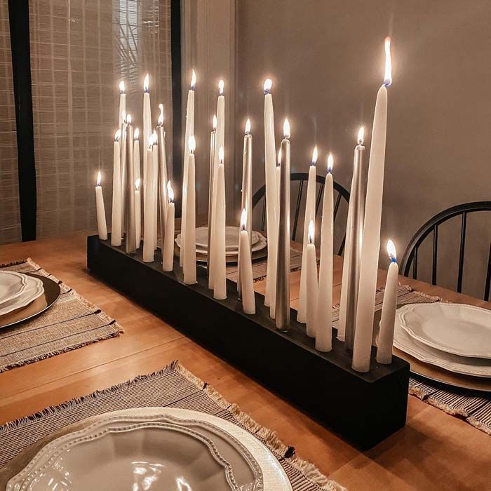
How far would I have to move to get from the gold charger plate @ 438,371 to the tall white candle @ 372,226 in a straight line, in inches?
9.1 inches
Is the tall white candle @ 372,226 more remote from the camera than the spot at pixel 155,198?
no
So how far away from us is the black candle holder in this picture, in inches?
About 37.6 inches from the camera.
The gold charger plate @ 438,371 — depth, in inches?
38.3 inches or so.
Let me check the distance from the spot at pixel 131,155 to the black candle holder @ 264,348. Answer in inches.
roughly 15.9 inches
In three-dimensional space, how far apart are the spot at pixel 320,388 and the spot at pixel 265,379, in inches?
Roughly 3.5 inches in a straight line.
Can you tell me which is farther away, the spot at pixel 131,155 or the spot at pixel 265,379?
Probably the spot at pixel 131,155.
